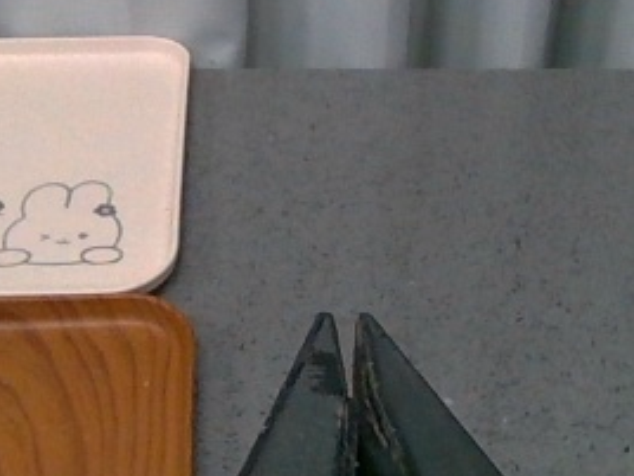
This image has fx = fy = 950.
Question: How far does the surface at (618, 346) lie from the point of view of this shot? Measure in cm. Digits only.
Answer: 43.6

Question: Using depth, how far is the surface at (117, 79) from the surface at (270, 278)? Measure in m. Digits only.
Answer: 0.224

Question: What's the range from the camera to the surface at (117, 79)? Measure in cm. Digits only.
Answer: 61.4

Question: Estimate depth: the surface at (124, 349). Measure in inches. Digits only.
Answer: 16.4

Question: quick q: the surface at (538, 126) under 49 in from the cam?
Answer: yes

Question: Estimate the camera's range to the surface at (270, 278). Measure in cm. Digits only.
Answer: 46.4

